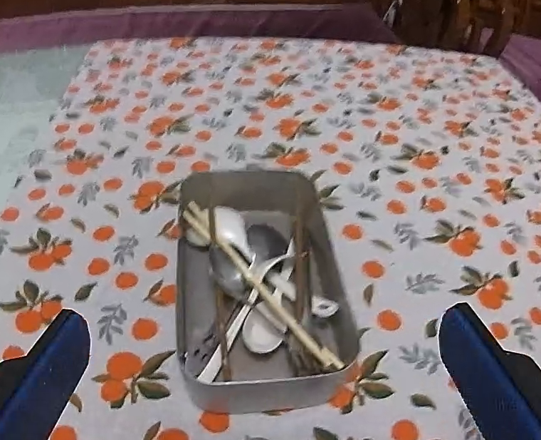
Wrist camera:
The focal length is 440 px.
Along the camera's viewing axis, the tablecloth at x=445, y=202 is 47 cm out.
Along the camera's viewing axis, the utensils at x=260, y=281 is 35 cm out.
Along the camera's viewing axis, the metal tray at x=334, y=274 is 33 cm out.
Along the camera's viewing axis, pixel x=280, y=53 is 74 cm out.
Along the camera's viewing axis, pixel x=31, y=187 is 44 cm out.
Along the camera's viewing axis, pixel x=359, y=366 is 32 cm out.
Of the pair pixel x=95, y=359 and pixel x=526, y=141, the one farther out is pixel x=526, y=141.
